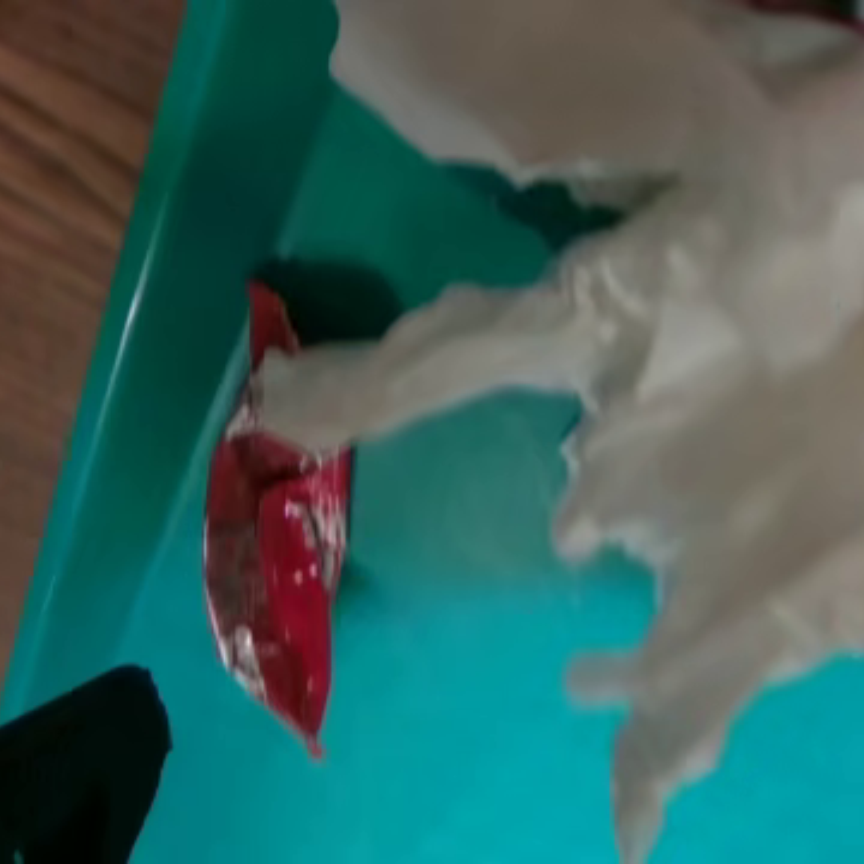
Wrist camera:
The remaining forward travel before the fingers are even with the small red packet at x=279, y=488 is 0.05 metres.
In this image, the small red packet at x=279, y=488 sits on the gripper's left.
